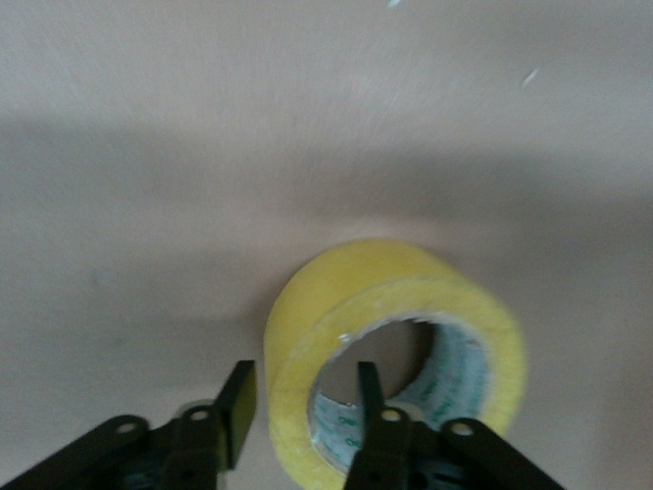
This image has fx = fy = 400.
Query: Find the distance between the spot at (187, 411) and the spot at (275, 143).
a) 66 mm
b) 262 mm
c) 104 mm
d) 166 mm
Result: c
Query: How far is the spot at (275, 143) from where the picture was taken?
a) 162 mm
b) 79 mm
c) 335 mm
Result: a
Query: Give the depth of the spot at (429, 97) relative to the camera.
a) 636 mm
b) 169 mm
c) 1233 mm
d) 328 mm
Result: b
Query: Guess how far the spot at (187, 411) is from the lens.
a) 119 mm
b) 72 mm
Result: a
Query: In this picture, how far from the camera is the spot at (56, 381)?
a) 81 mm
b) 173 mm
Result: b
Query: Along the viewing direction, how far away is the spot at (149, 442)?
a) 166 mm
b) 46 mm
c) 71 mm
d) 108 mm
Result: d
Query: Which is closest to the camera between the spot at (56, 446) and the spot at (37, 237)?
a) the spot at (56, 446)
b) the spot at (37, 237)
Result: b
